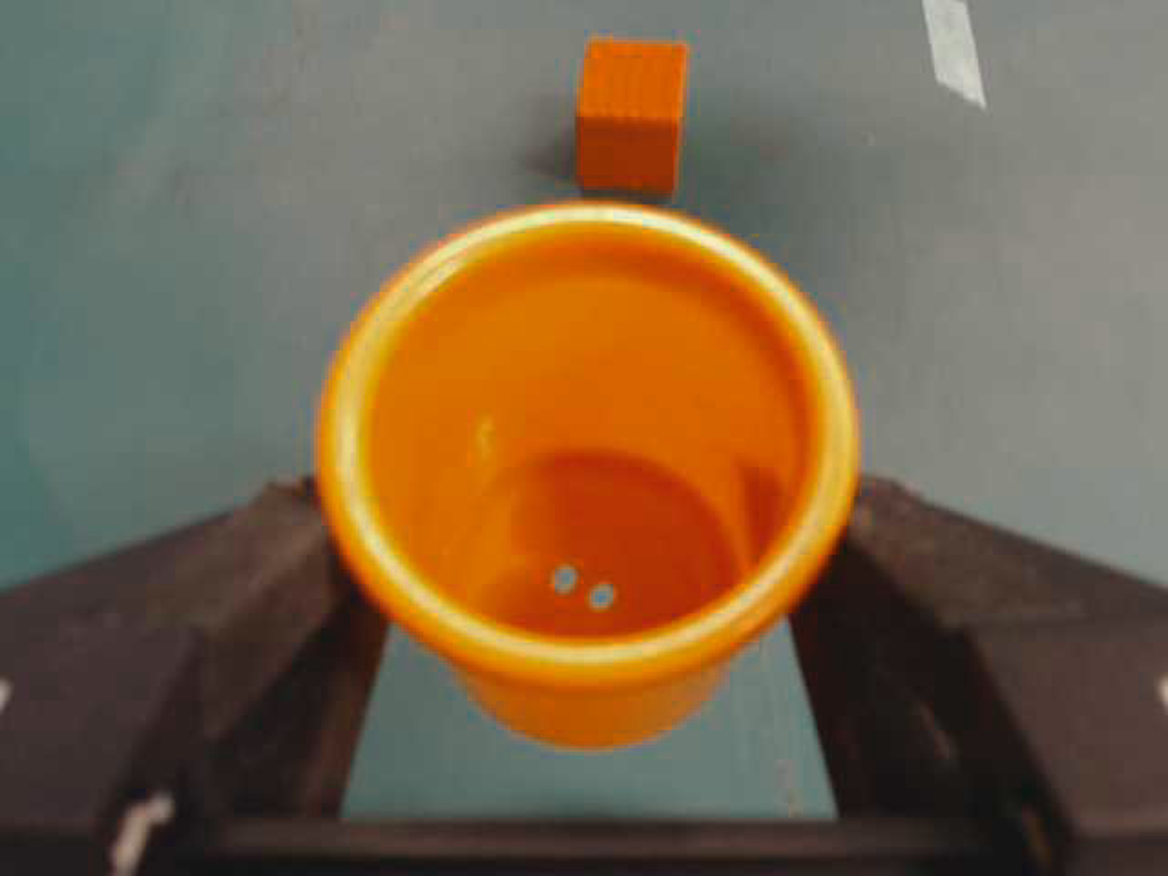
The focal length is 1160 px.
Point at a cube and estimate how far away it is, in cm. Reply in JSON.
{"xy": [630, 112], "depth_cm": 26.3}
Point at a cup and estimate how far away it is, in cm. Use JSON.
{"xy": [588, 457], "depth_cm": 15.7}
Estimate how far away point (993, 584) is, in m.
0.093
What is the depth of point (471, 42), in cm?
31.7
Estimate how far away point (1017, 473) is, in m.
0.237
